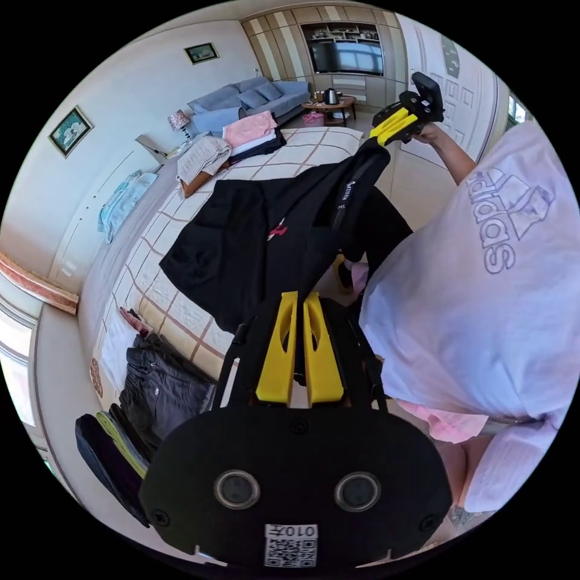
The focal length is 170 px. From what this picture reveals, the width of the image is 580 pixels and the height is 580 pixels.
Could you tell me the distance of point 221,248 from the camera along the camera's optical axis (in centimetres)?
46.1

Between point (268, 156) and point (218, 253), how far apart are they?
1.852 feet

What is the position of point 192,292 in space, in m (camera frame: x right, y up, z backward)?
(-0.284, 0.009, -0.440)

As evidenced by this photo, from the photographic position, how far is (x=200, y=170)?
23.96 inches

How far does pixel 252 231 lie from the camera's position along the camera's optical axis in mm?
462

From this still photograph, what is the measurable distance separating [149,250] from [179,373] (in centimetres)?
65.2

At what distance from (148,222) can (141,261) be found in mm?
328

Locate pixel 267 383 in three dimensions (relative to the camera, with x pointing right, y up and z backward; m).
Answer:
(-0.010, -0.037, -0.066)

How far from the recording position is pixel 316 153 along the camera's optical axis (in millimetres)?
552

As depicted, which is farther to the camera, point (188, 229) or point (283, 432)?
point (188, 229)

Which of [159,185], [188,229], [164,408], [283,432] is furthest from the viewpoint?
[159,185]

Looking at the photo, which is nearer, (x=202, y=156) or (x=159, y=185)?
(x=202, y=156)

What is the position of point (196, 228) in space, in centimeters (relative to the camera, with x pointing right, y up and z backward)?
(-34.0, 24.0, -52.2)

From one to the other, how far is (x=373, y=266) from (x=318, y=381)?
48.7cm

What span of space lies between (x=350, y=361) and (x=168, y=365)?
1.358ft

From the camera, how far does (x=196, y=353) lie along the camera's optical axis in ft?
1.296

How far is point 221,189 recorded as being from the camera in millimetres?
569

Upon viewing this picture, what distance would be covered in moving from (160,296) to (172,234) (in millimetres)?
295

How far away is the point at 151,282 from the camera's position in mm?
535

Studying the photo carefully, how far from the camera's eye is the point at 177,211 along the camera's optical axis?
2.161 feet

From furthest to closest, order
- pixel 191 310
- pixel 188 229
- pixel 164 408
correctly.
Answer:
pixel 188 229
pixel 191 310
pixel 164 408

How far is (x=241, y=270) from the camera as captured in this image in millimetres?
426
